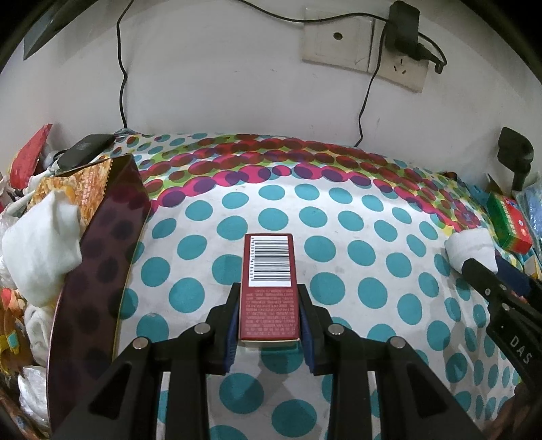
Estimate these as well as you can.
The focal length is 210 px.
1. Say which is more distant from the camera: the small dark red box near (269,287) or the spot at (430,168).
the spot at (430,168)
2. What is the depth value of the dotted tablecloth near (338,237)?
6.2 in
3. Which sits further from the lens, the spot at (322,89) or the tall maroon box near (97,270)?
the spot at (322,89)
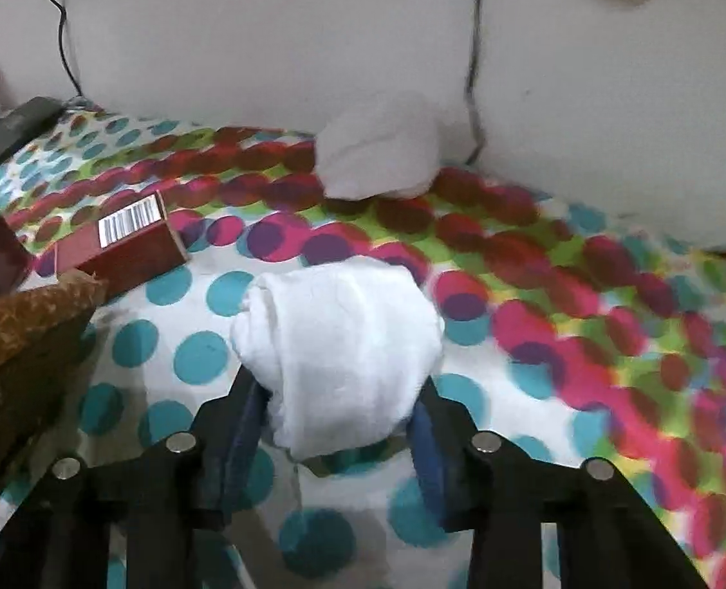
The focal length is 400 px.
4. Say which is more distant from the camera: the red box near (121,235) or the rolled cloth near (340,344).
the red box
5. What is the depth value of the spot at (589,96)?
5.9 in
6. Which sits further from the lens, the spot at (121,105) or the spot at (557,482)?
the spot at (121,105)
